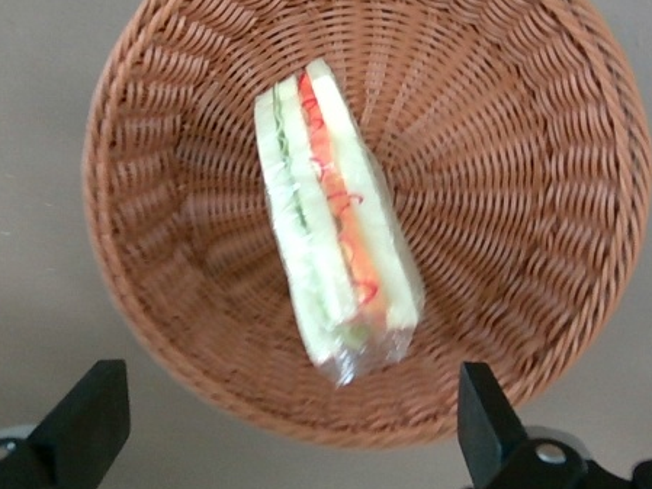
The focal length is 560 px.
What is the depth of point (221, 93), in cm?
32.4
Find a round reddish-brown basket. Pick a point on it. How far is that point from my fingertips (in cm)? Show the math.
Where the fingertips would meet: at (297, 370), depth: about 16.3 cm
Round reddish-brown basket: at (485, 77), depth: about 31.5 cm
Forward = object depth - fingertip depth = 31.5 - 16.3 = 15.2 cm
Right of the fingertips: about 9.4 cm
Down from the fingertips: about -11.6 cm
Straight-line distance = sqrt(forward^2 + right^2 + down^2) = sqrt(15.2^2 + 9.4^2 + (-11.6)^2) = 21.3 cm
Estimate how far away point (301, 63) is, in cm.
31.7
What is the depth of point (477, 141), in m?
0.32
